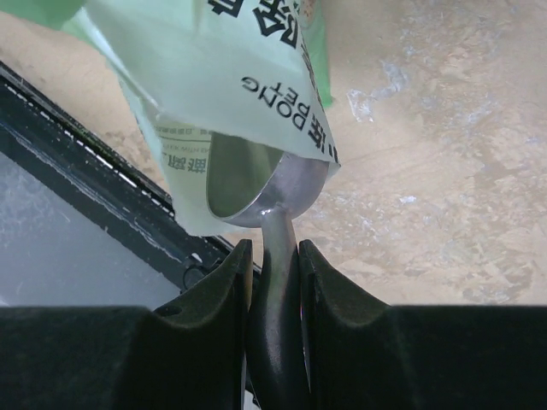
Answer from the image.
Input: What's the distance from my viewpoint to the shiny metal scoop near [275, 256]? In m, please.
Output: 0.130m
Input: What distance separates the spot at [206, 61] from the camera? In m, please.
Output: 0.114m
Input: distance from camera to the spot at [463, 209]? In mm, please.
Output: 343mm
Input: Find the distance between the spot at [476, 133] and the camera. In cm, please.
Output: 30.6cm
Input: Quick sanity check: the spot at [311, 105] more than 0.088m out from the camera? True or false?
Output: true
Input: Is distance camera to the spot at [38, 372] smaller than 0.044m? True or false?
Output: true
